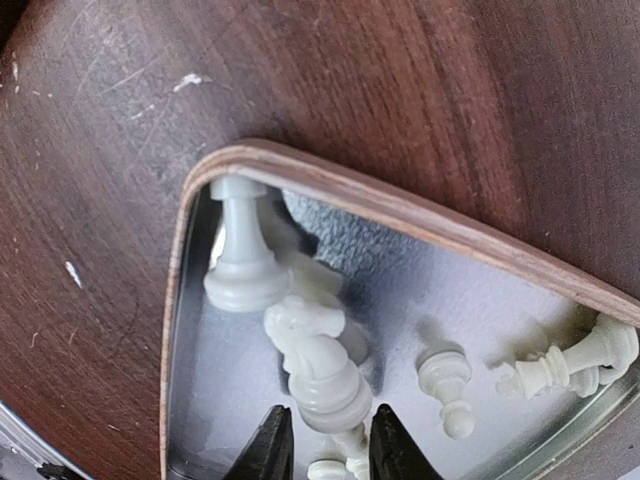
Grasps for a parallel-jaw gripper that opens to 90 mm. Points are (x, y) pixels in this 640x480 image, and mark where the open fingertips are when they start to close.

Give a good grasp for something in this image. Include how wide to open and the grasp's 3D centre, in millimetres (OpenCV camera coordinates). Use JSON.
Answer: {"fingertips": [[435, 411], [459, 342]], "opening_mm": 31, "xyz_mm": [35, 41, 87]}

